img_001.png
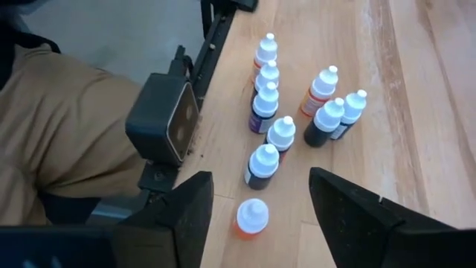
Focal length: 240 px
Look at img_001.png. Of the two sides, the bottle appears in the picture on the right.
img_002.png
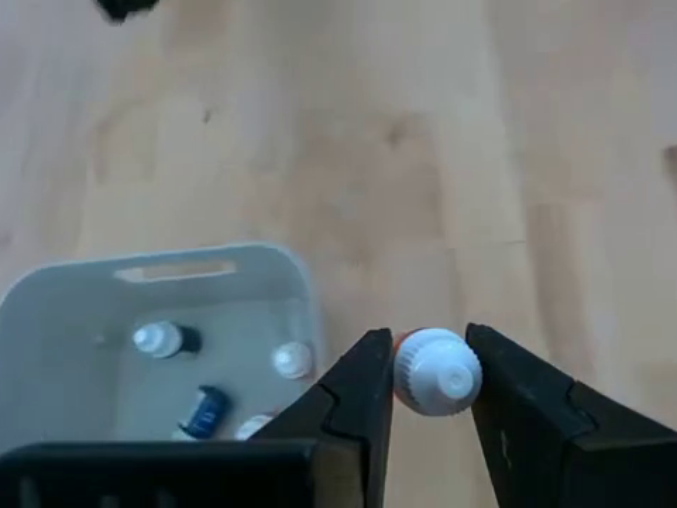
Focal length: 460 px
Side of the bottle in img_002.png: left.
